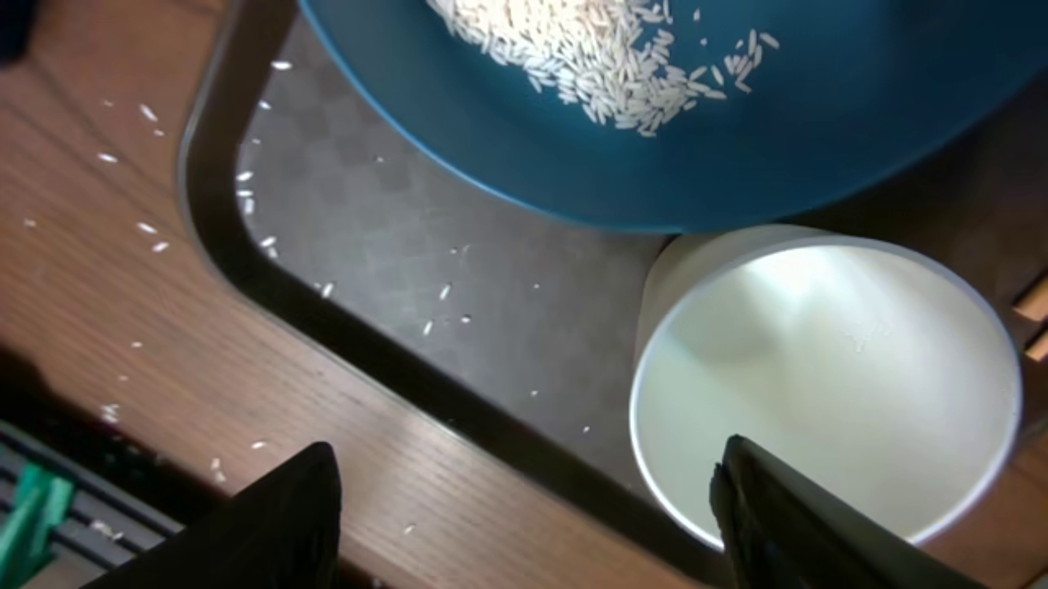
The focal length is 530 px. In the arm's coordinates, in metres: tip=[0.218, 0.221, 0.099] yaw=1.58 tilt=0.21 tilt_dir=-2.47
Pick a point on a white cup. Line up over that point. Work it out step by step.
White cup: at (798, 328)
Where the gripper would land: (558, 308)
Error right in the image ≈ 0.084 m
Error up in the image ≈ -0.002 m
Image right, in the arm's axes = (cos(yaw), sin(yaw)) = (cos(1.58), sin(1.58)) = (-0.009, 1.000)
Image up, in the arm's axes = (-sin(yaw), cos(yaw)) = (-1.000, -0.009)
Move = error right × image right + error up × image up = 0.084 × (-0.009, 1.000) + (-0.002) × (-1.000, -0.009) = (0.001, 0.084) m
New position = tip + move = (0.218, 0.221) + (0.001, 0.084) = (0.219, 0.305) m
Distance to move = √(0.001² + 0.084²) = 0.084 m
Lined up already (within 0.02 m)? 0.084 ≥ 0.02, so no
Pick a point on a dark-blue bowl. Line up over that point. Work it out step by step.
Dark-blue bowl: at (889, 71)
Where the gripper would land: (558, 308)
Error right in the image ≈ 0.089 m
Error up in the image ≈ 0.079 m
Image right, in the arm's axes = (cos(yaw), sin(yaw)) = (cos(1.58), sin(1.58)) = (-0.009, 1.000)
Image up, in the arm's axes = (-sin(yaw), cos(yaw)) = (-1.000, -0.009)
Move = error right × image right + error up × image up = 0.089 × (-0.009, 1.000) + 0.079 × (-1.000, -0.009) = (-0.080, 0.088) m
New position = tip + move = (0.218, 0.221) + (-0.080, 0.088) = (0.138, 0.309) m
Distance to move = √((-0.080)² + 0.088²) = 0.119 m
Lined up already (within 0.02 m)? 0.119 ≥ 0.02, so no
